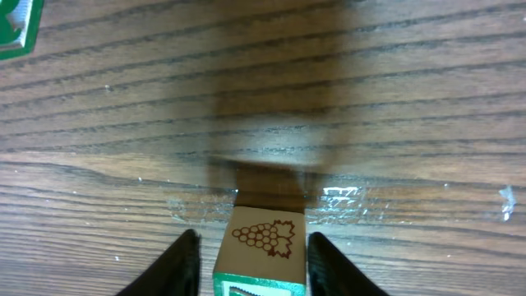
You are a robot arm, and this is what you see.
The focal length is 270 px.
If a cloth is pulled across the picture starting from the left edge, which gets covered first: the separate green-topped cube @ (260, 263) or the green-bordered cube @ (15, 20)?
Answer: the green-bordered cube
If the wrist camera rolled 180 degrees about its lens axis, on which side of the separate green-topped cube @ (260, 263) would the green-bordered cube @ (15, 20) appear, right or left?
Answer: right
